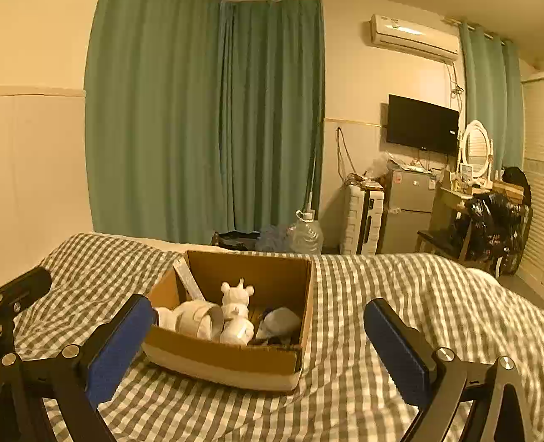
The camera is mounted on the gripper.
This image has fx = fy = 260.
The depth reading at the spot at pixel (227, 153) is 2.08 m.
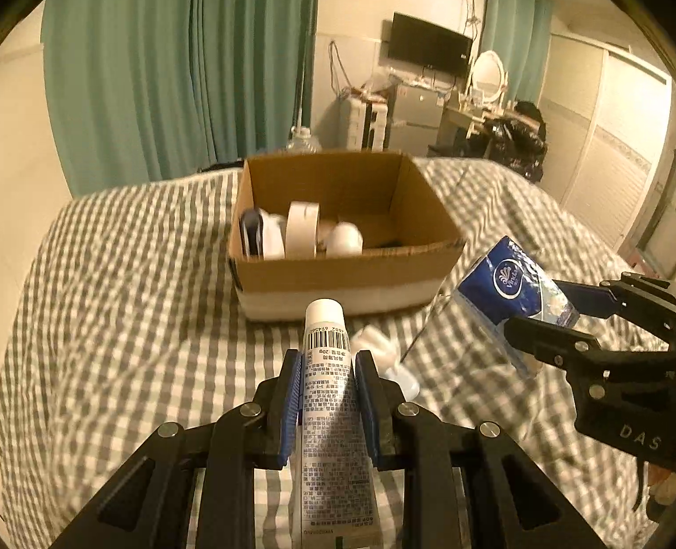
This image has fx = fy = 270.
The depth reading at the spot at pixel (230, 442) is 0.06 m.
